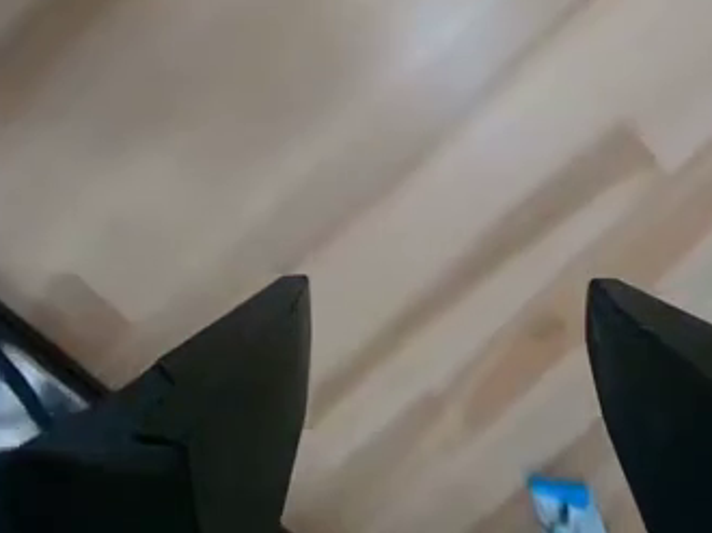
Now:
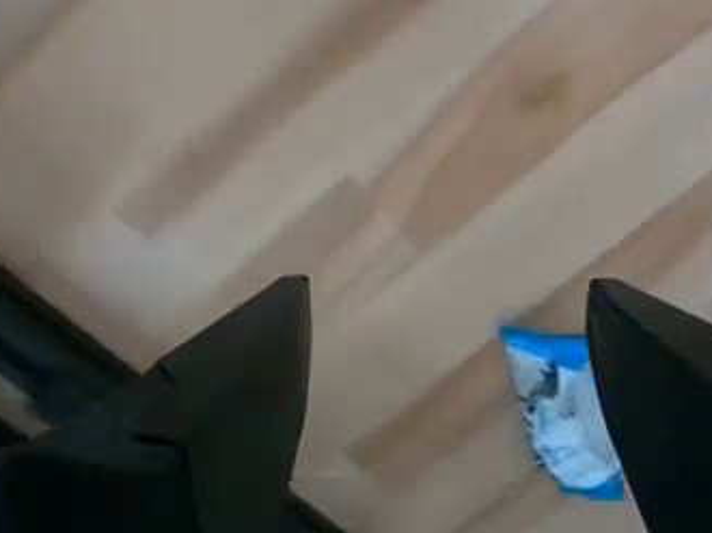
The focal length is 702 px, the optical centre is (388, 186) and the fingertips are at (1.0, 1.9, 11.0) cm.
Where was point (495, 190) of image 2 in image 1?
[522, 390]
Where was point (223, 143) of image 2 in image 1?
[345, 374]
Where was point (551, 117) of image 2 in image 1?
[556, 344]
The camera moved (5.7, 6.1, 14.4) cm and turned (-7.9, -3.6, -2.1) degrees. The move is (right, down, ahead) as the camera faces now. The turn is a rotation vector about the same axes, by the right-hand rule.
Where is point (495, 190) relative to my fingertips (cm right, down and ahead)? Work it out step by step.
Same point in image 1: (522, 390)
Lens distortion: small
With the camera's turn undone = (522, 390) rotated by (7.9, 3.6, 2.1) degrees = (558, 296)
Parallax in y = 296 - 190 = 106 px
Pixels from centre = 296 - 186 = 110 px
Depth = (focal length * move down - pixels from centre * move ahead) / parallax = (702 * 6.1 - 110 * 14.4) / 106 = (4282.2 - 1584) / 106 = 2698.2 / 106 = 25.5 cm
Right of the camera = (x - centre x) * depth / focal length = (495 - 388) * 25.5 / 702 = 3.9 cm
Down from the camera = (y - centre y) * depth / focal length = (190 - 186) * 25.5 / 702 = 0.1 cm
Offset = (right, down, depth) - fingertips = (3.9, 0.1, 25.5) - (1.0, 1.9, 11.0) = (2.9, -1.8, 14.5) cm
Between the fingers? no
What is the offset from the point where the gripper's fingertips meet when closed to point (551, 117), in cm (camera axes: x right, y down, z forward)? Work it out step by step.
Same point in image 1: (556, 344)
Lens distortion: small
With the camera's turn undone = (556, 344) rotated by (7.9, 3.6, 2.1) degrees = (595, 253)
Parallax in y = 253 - 117 = 136 px
Pixels from centre = 253 - 186 = 67 px
Depth = (focal length * move down - pixels from centre * move ahead) / parallax = (702 * 6.1 - 67 * 14.4) / 136 = (4282.2 - 964.8) / 136 = 3317.4 / 136 = 24.4 cm
Right of the camera = (x - centre x) * depth / focal length = (551 - 388) * 24.4 / 702 = 5.7 cm
Down from the camera = (y - centre y) * depth / focal length = (117 - 186) * 24.4 / 702 = -2.4 cm
Offset = (right, down, depth) - fingertips = (5.7, -2.4, 24.4) - (1.0, 1.9, 11.0) = (4.7, -4.3, 13.4) cm
Between the fingers? no
